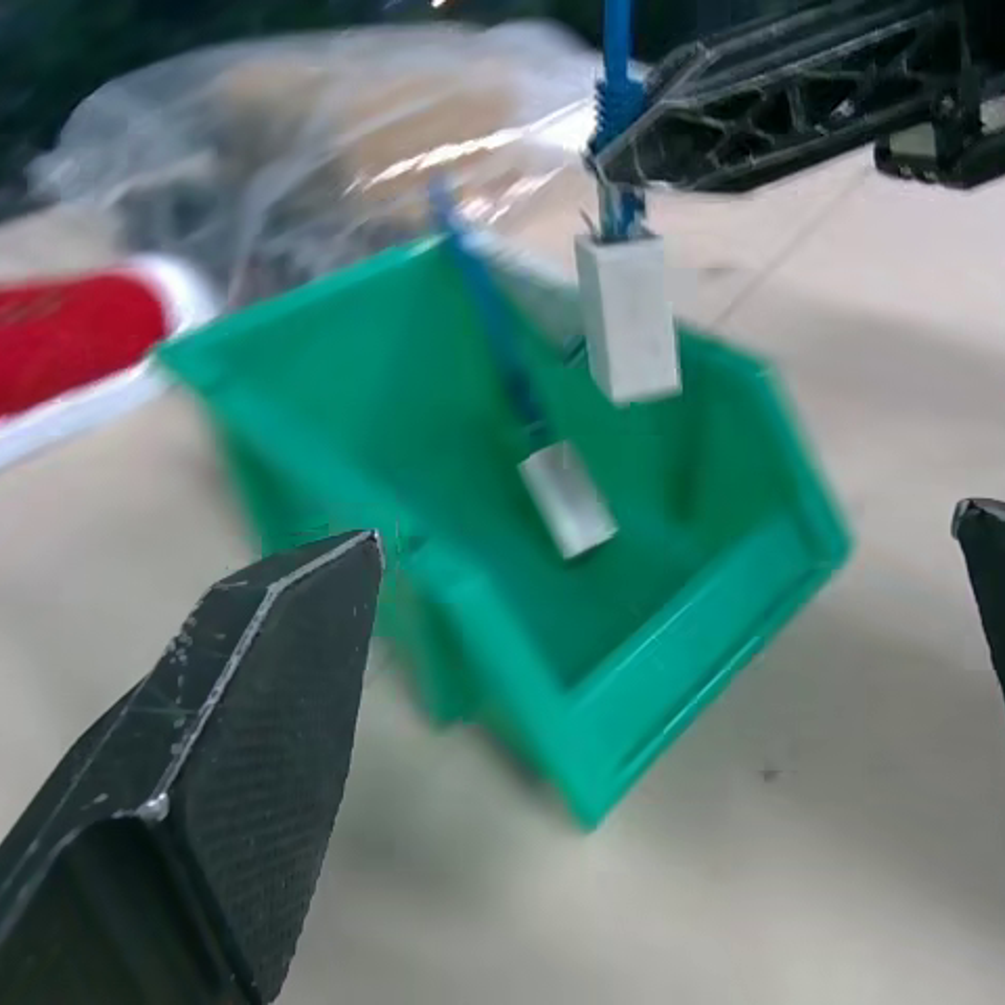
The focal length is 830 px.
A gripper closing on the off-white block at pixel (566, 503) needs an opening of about 0.019 meters.
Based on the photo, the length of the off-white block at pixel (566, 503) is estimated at 0.038 meters.
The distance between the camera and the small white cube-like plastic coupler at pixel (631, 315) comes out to 0.181 meters.
